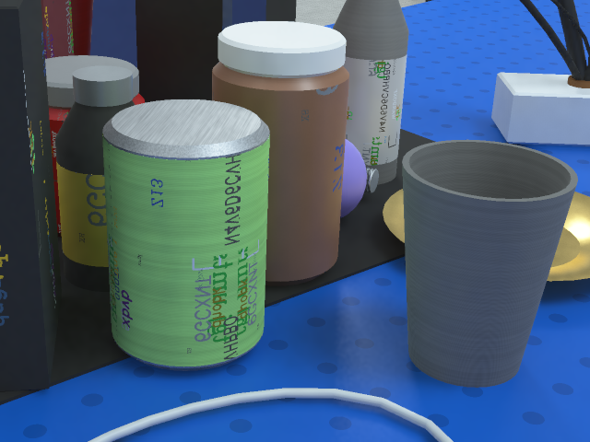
The photo places the jar at (302, 134) at a depth of 47 cm.
Of the cup at (478, 253) and the spot at (336, 233), the one sitting further away is the spot at (336, 233).
The distance of the can at (186, 231) from the jar at (302, 134) is about 10 cm.
In camera coordinates, the can at (186, 231) has a depth of 39 cm.
From the viewpoint of this photo, the spot at (363, 183) is 57 cm away.
